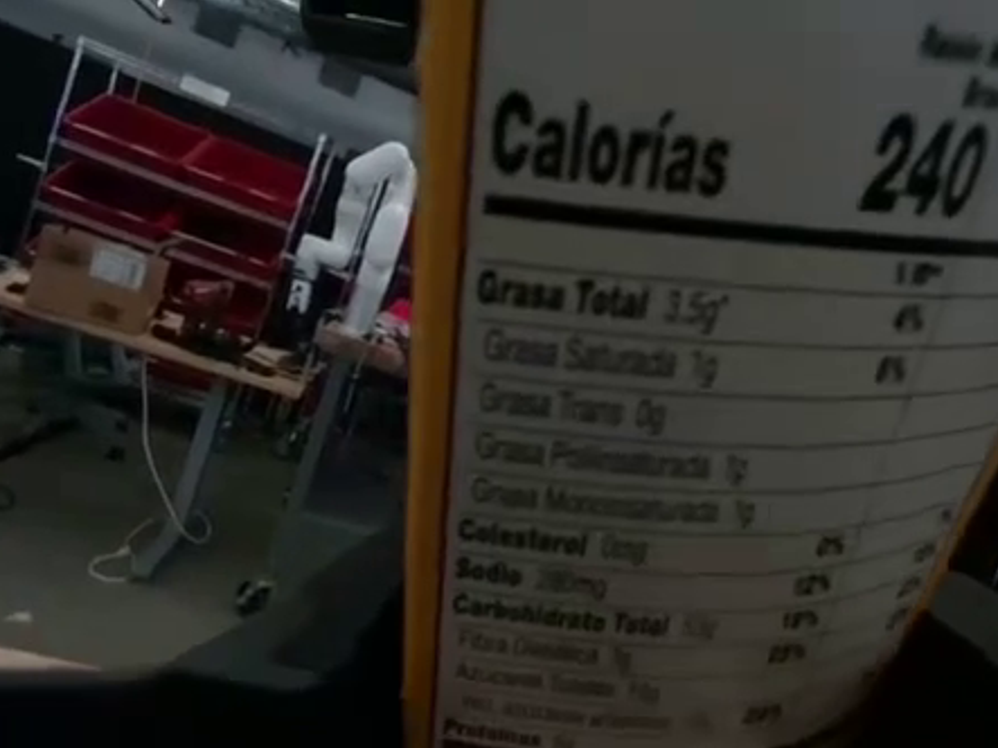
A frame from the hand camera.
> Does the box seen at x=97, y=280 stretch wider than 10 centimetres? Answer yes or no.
yes
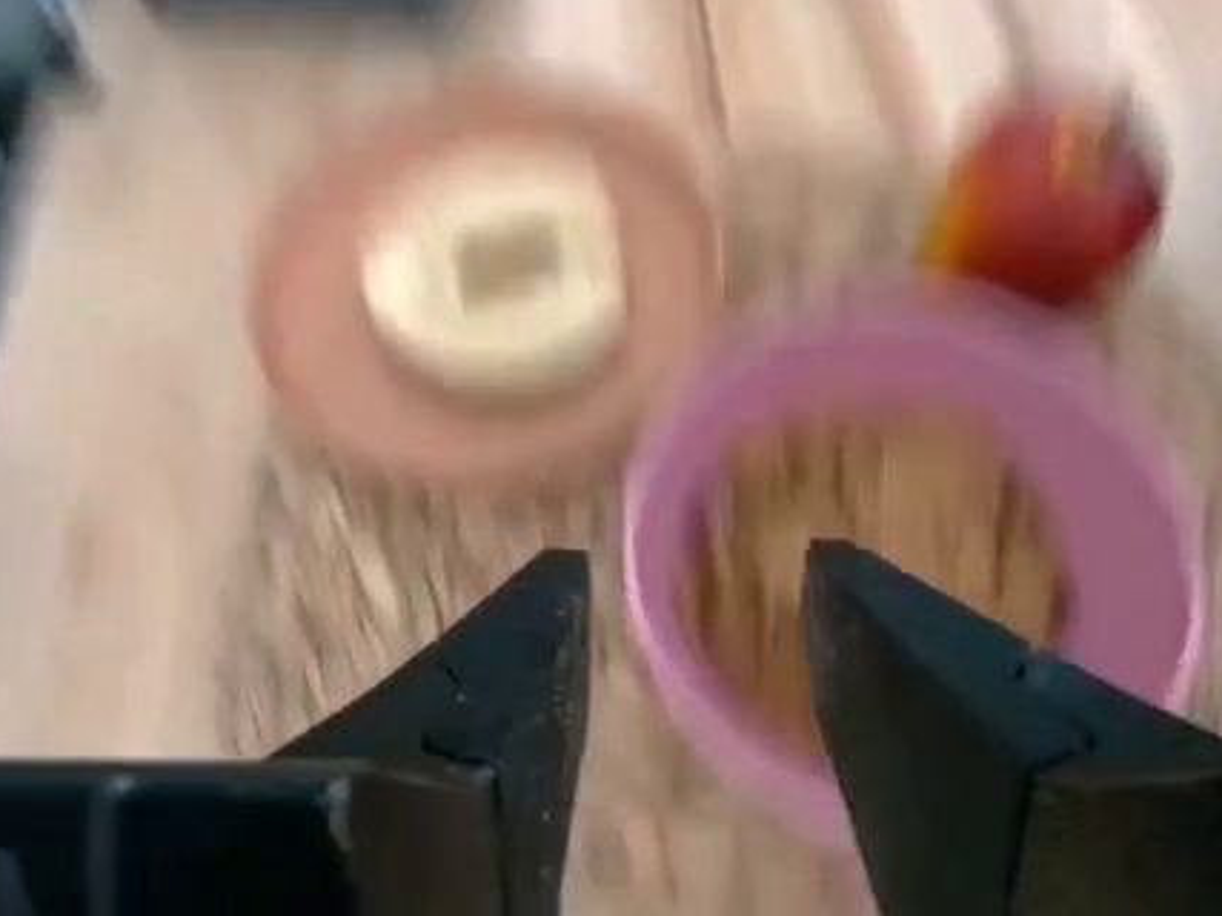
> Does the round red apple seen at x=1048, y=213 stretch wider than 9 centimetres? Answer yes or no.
no
